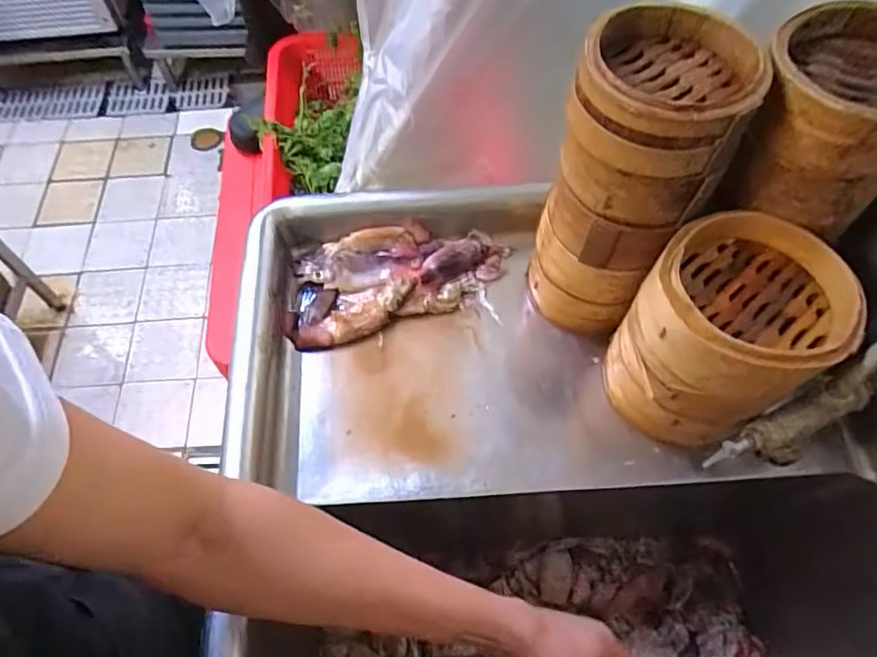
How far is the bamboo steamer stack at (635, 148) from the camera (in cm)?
55.6
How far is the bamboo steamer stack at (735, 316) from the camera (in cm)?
54.2
